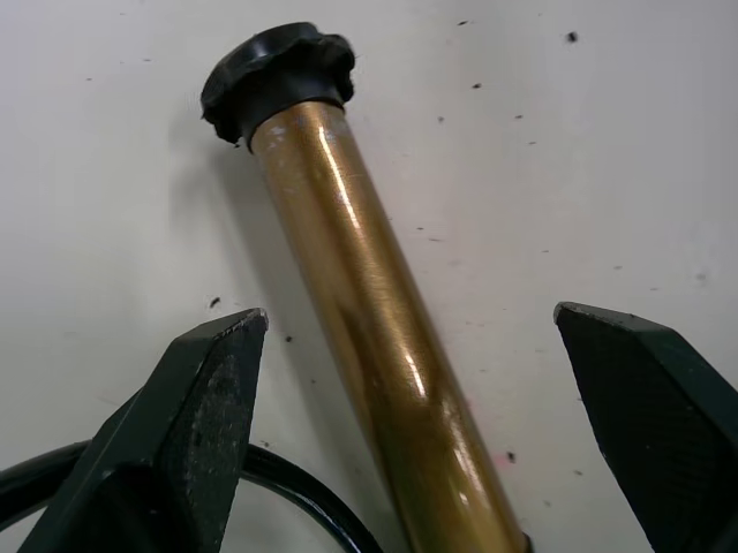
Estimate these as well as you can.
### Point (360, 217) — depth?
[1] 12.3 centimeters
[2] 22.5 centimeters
1

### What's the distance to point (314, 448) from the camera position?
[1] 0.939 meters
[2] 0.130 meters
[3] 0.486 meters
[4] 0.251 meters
2

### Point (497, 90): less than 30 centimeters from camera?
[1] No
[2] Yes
2

